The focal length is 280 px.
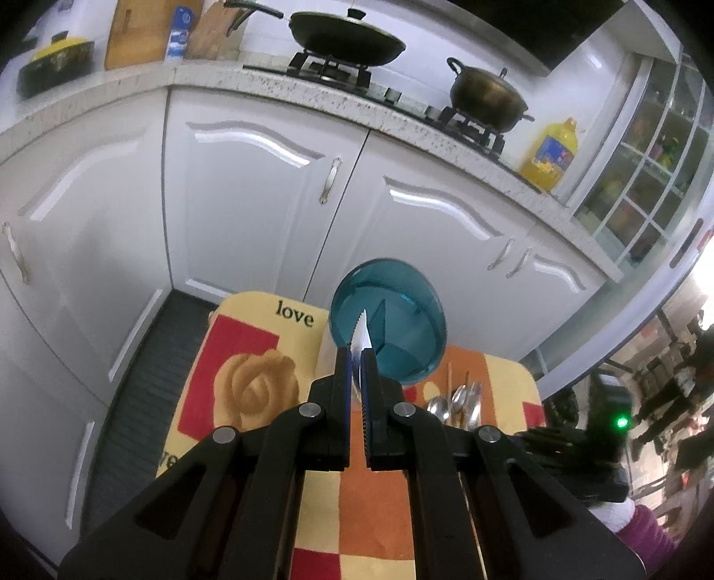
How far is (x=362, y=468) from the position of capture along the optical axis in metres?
0.262

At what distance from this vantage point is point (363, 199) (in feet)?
1.841

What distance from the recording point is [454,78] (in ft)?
2.454

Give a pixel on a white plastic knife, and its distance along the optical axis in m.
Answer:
(361, 333), 0.142 m

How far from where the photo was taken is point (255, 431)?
70mm

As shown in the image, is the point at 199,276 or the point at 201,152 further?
the point at 199,276

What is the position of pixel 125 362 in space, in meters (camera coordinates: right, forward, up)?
(-0.623, 0.541, -0.193)

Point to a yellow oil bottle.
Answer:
(551, 154)

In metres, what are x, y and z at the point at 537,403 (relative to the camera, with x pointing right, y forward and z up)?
(0.364, 0.422, -0.221)

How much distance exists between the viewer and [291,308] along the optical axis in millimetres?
381

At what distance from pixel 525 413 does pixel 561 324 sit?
626 mm

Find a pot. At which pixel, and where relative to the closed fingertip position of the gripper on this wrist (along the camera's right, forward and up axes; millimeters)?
(486,96), offset (355, 400, 557)

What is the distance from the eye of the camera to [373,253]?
659mm

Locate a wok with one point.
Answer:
[346, 38]

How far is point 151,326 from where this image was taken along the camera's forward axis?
70.2cm

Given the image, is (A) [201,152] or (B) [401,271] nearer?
(B) [401,271]

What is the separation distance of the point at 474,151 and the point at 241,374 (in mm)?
582

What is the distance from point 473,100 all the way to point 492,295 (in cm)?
56.3

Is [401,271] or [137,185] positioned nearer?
[401,271]

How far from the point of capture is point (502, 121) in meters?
0.578

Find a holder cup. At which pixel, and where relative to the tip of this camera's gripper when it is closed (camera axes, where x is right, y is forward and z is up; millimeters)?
(388, 321), offset (39, 165, 2)

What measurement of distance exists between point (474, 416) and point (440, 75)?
42.45 inches

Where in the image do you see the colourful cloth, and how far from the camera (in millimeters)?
(250,374), 294 millimeters
